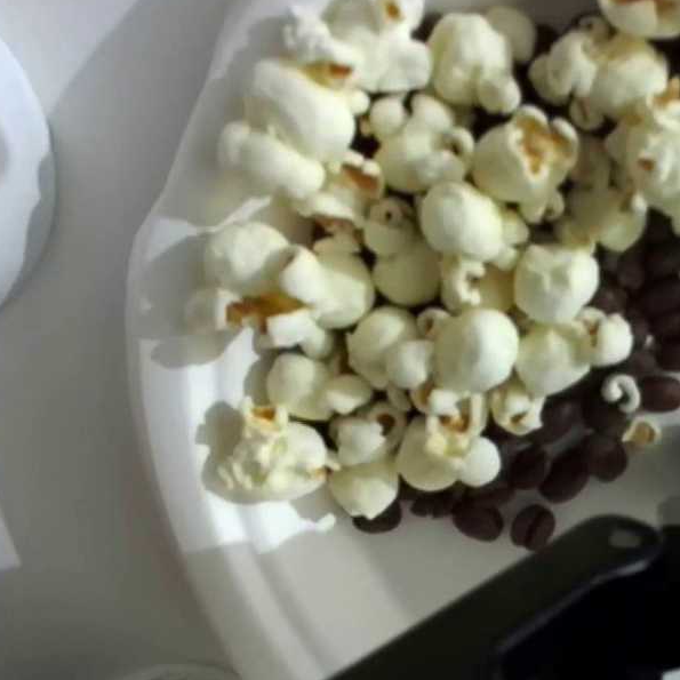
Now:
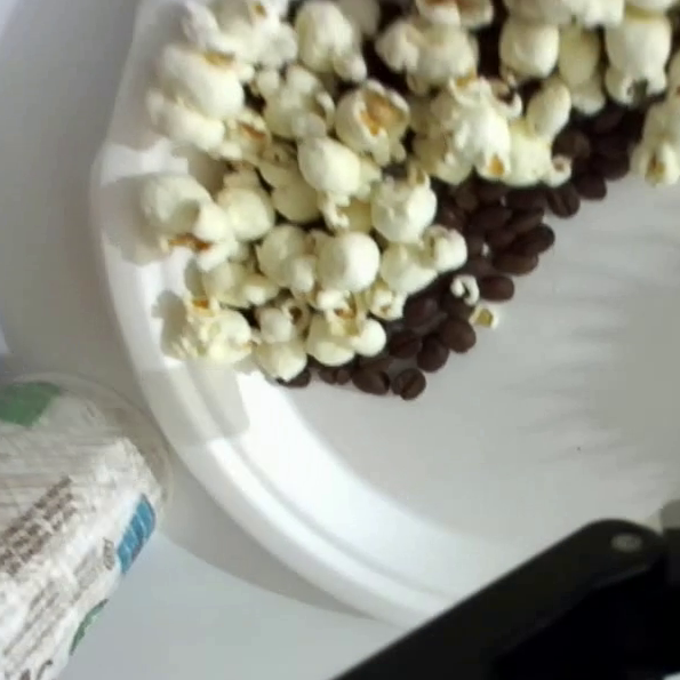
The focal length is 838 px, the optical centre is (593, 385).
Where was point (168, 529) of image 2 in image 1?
out of view
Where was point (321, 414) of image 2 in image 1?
hidden
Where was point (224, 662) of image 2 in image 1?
out of view
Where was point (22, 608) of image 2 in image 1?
out of view
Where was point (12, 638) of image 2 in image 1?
out of view
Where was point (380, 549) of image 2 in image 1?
out of view
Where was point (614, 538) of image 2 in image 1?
on the gripper
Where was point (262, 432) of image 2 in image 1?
out of view
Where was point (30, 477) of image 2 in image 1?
out of view
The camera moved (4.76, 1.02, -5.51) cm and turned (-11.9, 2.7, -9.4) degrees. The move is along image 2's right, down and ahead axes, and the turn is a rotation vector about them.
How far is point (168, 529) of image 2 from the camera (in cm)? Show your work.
Same point in image 1: out of view, so can't triangulate
Depth: about 26.5 cm
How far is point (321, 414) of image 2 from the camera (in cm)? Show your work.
Same point in image 1: hidden, so can't triangulate
Depth: about 24.6 cm
